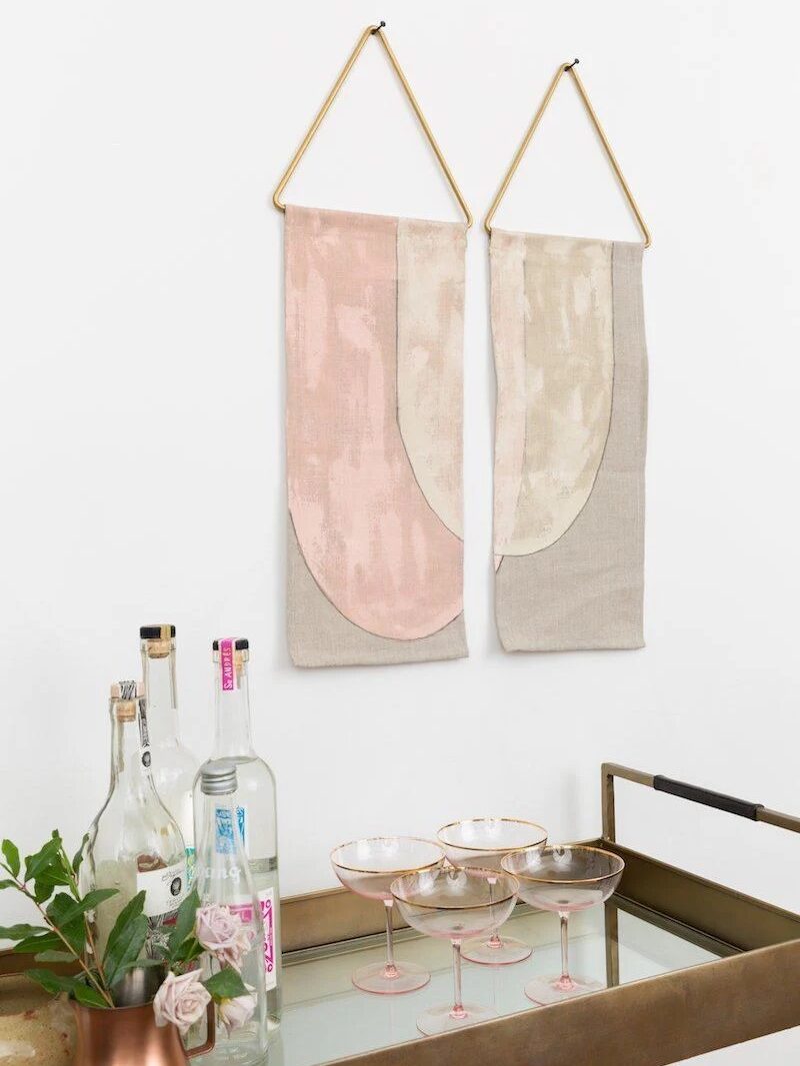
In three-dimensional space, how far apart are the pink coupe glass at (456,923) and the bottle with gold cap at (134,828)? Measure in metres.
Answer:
0.28 metres
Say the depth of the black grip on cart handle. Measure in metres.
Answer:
1.54 metres
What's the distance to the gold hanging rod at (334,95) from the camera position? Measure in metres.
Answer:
1.56 metres
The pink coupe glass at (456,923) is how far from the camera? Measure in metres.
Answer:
1.35 metres
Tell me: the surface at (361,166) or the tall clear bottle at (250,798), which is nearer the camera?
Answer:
The tall clear bottle at (250,798)
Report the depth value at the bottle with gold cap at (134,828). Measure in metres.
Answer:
1.30 metres
